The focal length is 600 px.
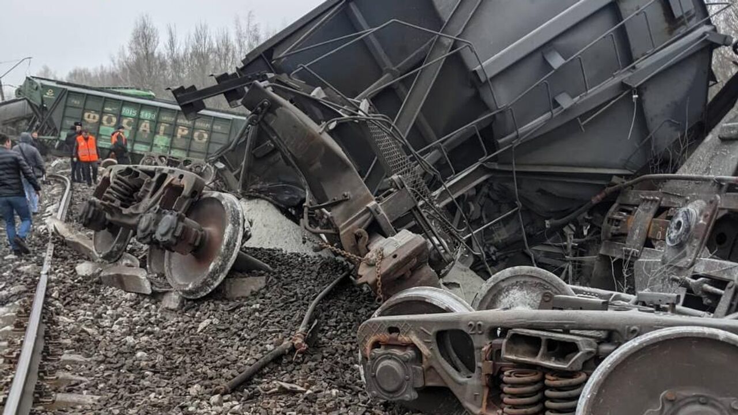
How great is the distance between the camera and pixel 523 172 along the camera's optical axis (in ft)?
21.0

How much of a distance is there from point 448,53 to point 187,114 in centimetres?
246

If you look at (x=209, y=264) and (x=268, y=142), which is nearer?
(x=209, y=264)

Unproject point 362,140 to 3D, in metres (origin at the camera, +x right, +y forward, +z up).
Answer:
(-0.06, 6.37, 0.71)

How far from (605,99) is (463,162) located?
1591 millimetres

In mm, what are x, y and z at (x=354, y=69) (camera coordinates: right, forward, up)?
(-150, 6391, 1471)

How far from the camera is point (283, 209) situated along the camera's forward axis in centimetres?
663

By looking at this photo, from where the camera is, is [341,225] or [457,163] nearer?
[341,225]

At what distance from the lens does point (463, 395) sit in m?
2.78

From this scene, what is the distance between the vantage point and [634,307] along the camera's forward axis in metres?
2.77

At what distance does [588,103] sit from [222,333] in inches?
166

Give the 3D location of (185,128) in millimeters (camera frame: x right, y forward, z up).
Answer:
(-4996, 16375, 2164)

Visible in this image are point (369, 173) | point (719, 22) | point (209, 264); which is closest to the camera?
point (209, 264)

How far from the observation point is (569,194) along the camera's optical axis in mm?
6633

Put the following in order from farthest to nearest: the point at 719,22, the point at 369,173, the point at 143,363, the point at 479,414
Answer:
the point at 719,22 > the point at 369,173 > the point at 143,363 > the point at 479,414

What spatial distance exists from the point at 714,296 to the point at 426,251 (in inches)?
67.8

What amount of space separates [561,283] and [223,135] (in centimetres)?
1375

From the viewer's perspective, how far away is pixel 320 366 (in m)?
3.83

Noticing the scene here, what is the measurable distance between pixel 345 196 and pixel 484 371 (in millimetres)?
2254

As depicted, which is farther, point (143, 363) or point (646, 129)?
point (646, 129)

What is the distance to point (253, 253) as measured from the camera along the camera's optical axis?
5.74m

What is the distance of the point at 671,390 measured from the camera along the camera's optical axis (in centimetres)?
214

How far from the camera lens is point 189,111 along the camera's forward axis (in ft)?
17.3
